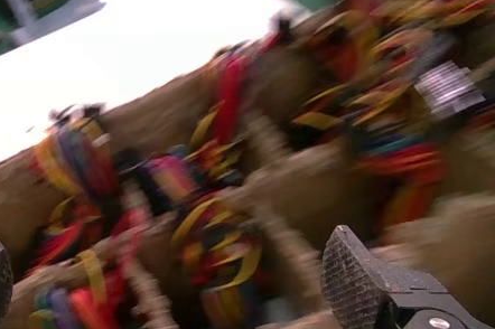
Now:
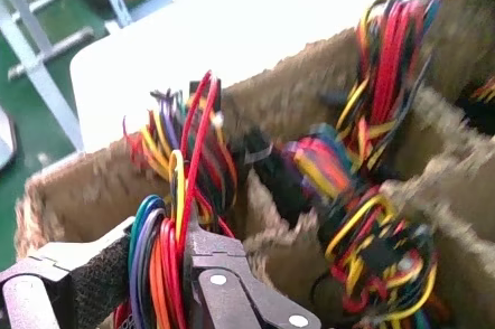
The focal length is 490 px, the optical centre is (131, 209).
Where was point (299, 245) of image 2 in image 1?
[162, 236]
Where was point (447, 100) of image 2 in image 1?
[275, 125]
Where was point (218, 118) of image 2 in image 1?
[103, 137]
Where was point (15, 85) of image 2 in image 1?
out of view
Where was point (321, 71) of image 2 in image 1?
[183, 101]
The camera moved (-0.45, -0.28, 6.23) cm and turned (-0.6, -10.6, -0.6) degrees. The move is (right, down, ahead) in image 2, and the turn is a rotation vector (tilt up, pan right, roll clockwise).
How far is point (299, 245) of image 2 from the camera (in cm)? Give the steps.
In image 1: (162, 236)
Lens distortion: small
With the camera's turn undone = (162, 236) rotated by (0.6, 10.6, 0.6) degrees = (255, 232)
Disparity in x = 255 - 299 = -44 px
Pixels from centre = 255 - 131 = 124 px
Depth = (focal length * move right - pixels from centre * move ahead) / disparity = (490 * (-0.45) - 124 * 6.23) / (-44) = (-220.5 - 772.52) / (-44) = -993.02 / (-44) = 22.6 cm
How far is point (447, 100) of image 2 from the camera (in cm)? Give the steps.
In image 1: (275, 125)
Lens distortion: small
With the camera's turn undone = (275, 125) rotated by (0.6, 10.6, 0.6) degrees = (382, 115)
Disparity in x = 382 - 447 = -65 px
Pixels from centre = 382 - 131 = 251 px
Depth = (focal length * move right - pixels from centre * move ahead) / disparity = (490 * (-0.45) - 251 * 6.23) / (-65) = (-220.5 - 1563.73) / (-65) = -1784.23 / (-65) = 27.4 cm
